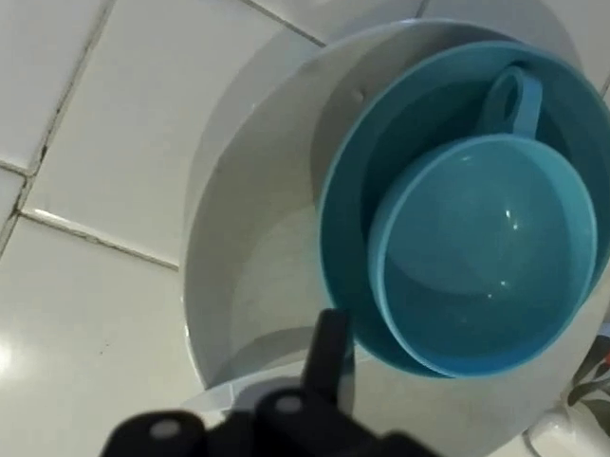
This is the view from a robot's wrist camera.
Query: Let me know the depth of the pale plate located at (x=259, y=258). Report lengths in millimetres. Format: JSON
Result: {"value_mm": 301}
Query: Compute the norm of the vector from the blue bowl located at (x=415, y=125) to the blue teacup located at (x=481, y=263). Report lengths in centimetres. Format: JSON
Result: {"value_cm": 7.5}
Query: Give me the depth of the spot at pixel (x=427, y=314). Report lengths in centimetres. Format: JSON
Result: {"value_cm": 30.1}
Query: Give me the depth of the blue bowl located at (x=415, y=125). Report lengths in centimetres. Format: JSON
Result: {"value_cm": 28.2}
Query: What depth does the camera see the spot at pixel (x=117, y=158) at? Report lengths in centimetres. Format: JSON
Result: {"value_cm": 28.7}
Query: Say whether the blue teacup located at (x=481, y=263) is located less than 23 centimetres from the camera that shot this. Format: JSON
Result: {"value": false}
